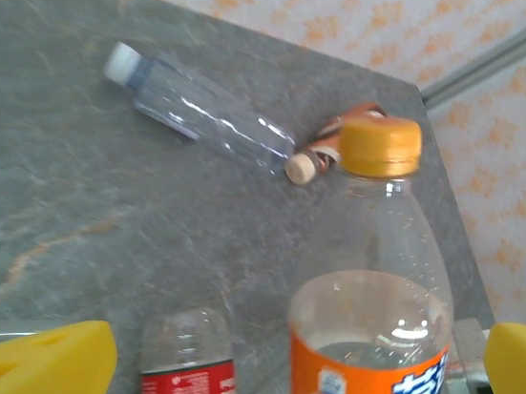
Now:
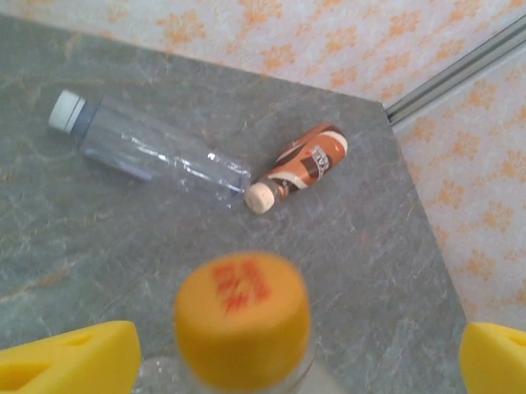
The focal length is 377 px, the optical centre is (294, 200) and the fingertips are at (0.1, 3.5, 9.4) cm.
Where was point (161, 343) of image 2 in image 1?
[202, 299]
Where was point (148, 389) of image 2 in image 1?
[197, 336]
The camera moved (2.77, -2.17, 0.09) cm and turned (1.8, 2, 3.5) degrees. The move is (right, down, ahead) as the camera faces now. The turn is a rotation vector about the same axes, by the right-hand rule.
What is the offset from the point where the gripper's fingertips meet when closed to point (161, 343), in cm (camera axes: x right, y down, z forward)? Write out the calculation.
Match in image 1: (202, 299)
Lens distortion: small
Corrected for the turn = (202, 299) rotated by (-1.8, -2, -3.5) degrees = (194, 319)
Shift in x = 194 − 161 = 33 px
Pixels from centre = 194 − 294 = -100 px
Depth = (focal length × move right − pixels from centre × move ahead) / shift = (377 × 2.77 − (-100) × 0.09) / 33 = (1044.29 − (-9)) / 33 = 1053.29 / 33 = 31.9 cm
Right of the camera ≈ -11.3 cm
Down from the camera ≈ 12.2 cm
From the fingertips = (right, down, depth) − fingertips = (-11.3, 12.2, 31.9) − (0.1, 3.5, 9.4) = (-11.4, 8.7, 22.5) cm
Between the fingers? no
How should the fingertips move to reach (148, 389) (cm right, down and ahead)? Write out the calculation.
Match in image 1: (197, 336)
Lens distortion: small
Corrected for the turn = (197, 336) rotated by (-1.8, -2, -3.5) degrees = (191, 357)
Shift in x = 191 − 148 = 43 px
Pixels from centre = 191 − 294 = -103 px
Depth = (focal length × move right − pixels from centre × move ahead) / shift = (377 × 2.77 − (-103) × 0.09) / 43 = (1044.29 − (-9.27)) / 43 = 1053.56 / 43 = 24.5 cm
Right of the camera ≈ -9.6 cm
Down from the camera ≈ 12.5 cm
From the fingertips = (right, down, depth) − fingertips = (-9.6, 12.5, 24.5) − (0.1, 3.5, 9.4) = (-9.7, 9.0, 15.1) cm
Between the fingers? no
